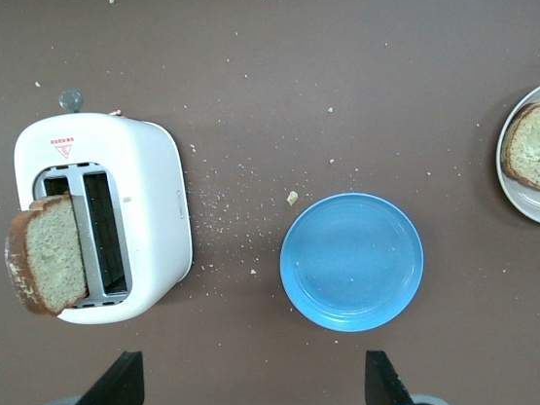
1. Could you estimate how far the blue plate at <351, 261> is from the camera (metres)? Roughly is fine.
About 0.54 m.
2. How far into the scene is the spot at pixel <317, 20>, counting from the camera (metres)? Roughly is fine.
About 0.51 m.
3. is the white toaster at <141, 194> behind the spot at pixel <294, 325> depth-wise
No.
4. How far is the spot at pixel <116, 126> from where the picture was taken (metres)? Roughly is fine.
About 0.38 m.
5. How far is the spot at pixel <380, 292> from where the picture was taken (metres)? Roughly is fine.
About 0.54 m.
